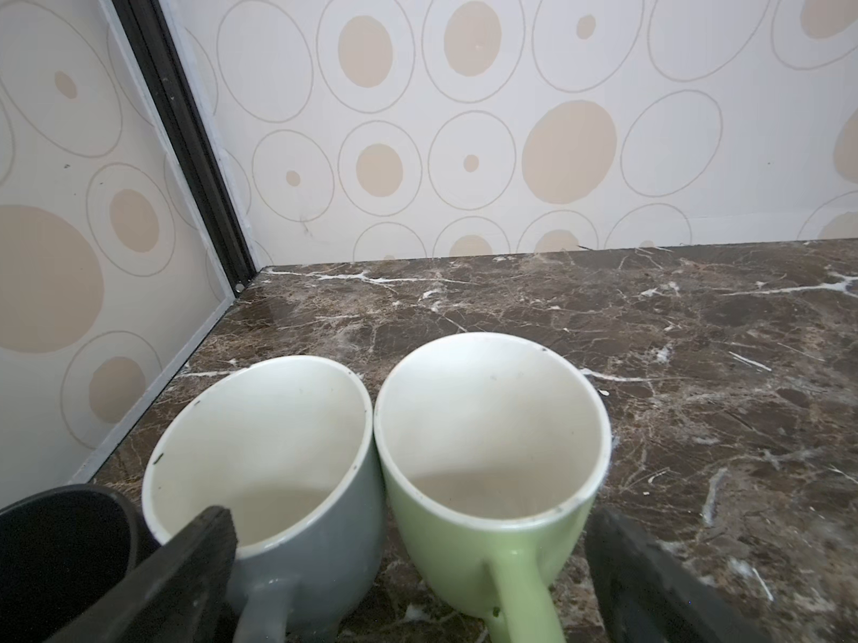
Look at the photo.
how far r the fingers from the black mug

0.147 m.

